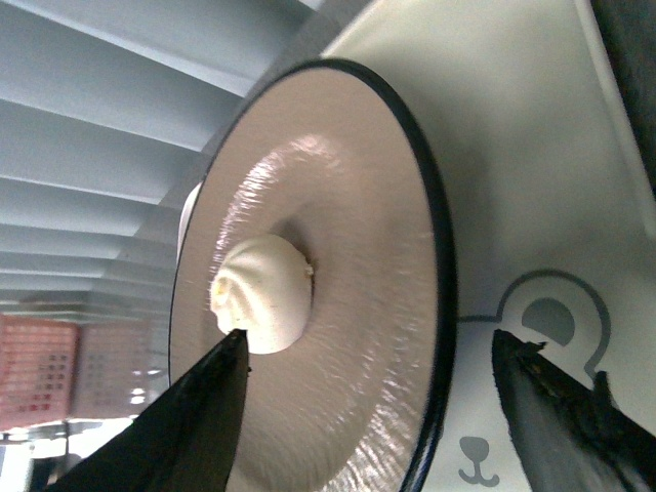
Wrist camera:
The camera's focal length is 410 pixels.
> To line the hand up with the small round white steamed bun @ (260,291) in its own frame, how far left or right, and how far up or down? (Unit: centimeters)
left 3.7 and down 3.3
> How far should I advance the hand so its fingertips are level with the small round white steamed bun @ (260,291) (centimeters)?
6.7
